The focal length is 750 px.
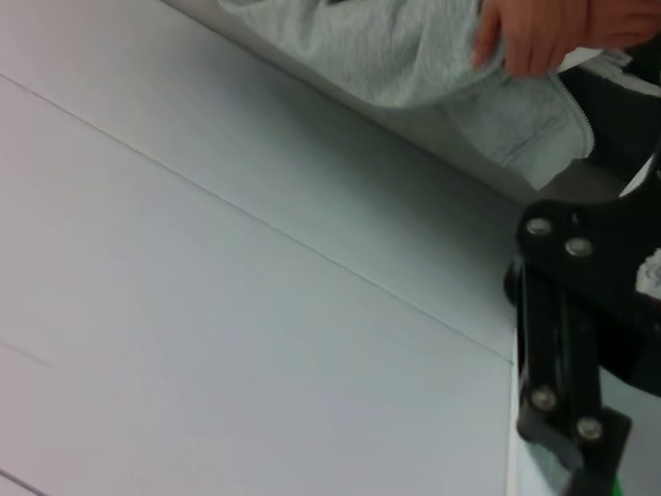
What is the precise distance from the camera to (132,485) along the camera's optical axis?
503 millimetres

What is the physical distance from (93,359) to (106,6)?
0.612m

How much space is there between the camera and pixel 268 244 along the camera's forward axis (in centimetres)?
77.5

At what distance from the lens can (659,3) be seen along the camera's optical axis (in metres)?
0.666

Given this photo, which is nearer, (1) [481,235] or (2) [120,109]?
(2) [120,109]

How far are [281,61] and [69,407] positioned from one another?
0.695m

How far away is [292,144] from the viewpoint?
95.9 centimetres

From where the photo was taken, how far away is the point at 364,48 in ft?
2.621

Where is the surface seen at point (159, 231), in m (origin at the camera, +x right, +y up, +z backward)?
(-0.162, 0.016, -0.713)

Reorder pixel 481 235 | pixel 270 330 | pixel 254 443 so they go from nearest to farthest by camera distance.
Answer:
pixel 254 443 < pixel 270 330 < pixel 481 235

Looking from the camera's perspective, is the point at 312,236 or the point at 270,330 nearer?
the point at 270,330

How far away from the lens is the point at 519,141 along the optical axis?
32.28 inches

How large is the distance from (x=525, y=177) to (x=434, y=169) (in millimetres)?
254

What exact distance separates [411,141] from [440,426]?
1.779 ft

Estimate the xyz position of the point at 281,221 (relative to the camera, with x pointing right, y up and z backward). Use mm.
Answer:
(-53, 29, -818)

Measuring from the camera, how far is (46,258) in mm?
621

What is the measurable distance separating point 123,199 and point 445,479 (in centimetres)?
39.0

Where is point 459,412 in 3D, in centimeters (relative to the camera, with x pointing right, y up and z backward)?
(12.1, -15.5, -71.0)

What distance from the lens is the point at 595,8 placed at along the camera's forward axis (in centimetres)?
67.5

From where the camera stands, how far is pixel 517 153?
836 millimetres

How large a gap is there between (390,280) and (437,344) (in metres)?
0.092

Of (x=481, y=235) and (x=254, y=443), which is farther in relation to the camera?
(x=481, y=235)

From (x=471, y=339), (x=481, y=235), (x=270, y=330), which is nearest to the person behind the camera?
(x=270, y=330)
